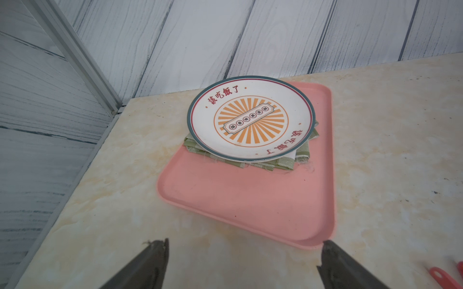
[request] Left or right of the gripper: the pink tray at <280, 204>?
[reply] right
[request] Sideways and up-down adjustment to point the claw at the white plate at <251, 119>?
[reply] right: 0.025m, up: 0.011m
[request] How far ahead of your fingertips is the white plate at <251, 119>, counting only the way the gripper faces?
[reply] 0.200m
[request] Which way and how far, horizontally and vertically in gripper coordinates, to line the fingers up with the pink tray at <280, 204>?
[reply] right: 0.052m, down: 0.050m
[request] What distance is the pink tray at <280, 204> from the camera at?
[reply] 0.191m
